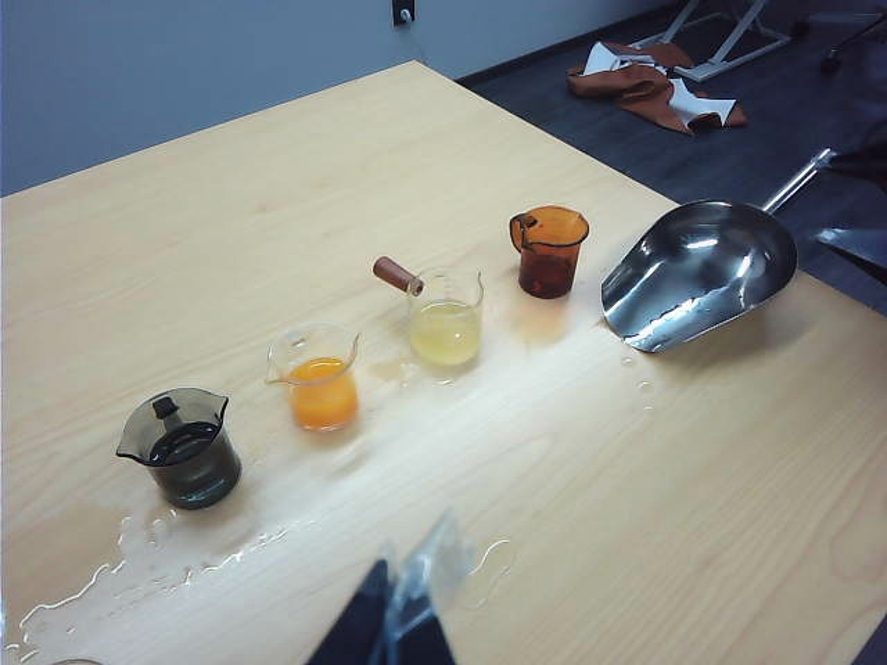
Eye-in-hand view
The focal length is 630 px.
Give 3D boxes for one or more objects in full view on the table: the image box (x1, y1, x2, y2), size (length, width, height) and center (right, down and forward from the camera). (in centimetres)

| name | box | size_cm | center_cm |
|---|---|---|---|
| black glass pitcher | [116, 388, 241, 508] | [6.2, 6.0, 6.0] | [-16.5, 7.7, 41.7] |
| glass cup with orange liquid | [266, 323, 359, 431] | [7.7, 6.0, 4.9] | [-9.4, 3.1, 47.0] |

